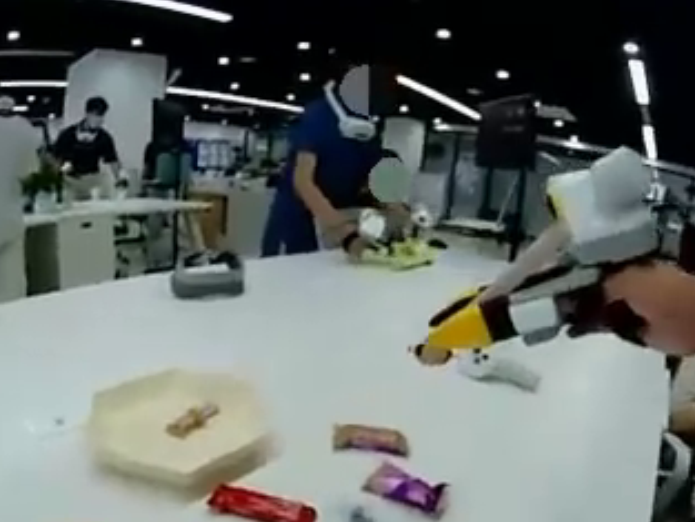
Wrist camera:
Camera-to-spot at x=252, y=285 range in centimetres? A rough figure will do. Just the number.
114
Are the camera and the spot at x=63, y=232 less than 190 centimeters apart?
no
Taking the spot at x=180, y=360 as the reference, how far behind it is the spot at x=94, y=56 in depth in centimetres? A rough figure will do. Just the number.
422
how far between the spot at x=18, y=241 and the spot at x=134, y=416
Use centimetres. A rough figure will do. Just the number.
211
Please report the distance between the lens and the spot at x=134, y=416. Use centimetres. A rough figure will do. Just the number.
49
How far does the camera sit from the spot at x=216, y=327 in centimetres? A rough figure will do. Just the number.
83
